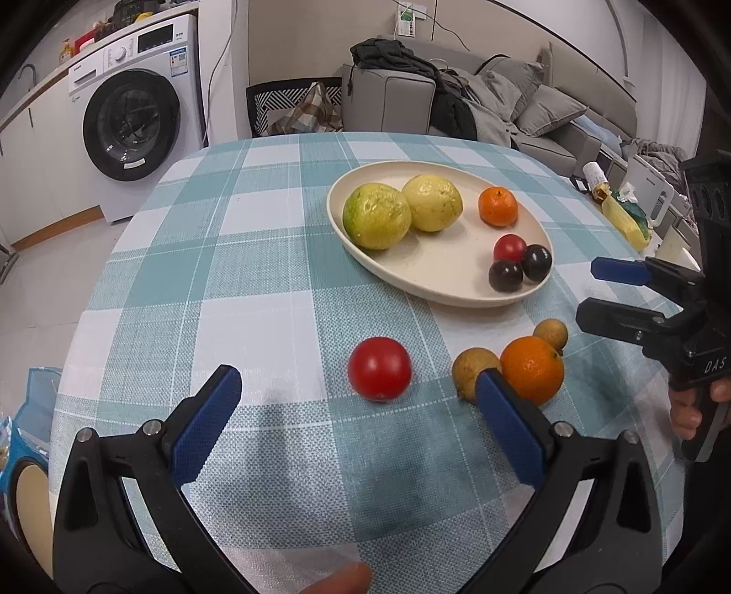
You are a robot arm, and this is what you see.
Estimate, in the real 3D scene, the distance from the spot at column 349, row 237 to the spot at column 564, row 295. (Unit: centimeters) 19.0 centimeters
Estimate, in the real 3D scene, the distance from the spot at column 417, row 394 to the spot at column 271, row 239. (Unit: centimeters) 15.9 centimeters
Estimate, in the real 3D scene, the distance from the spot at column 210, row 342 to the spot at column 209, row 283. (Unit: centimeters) 5.0 centimeters
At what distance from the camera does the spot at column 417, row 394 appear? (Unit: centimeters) 13.9 centimeters
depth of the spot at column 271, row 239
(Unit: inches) 8.5 inches
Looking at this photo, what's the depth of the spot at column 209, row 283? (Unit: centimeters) 18.0 centimeters
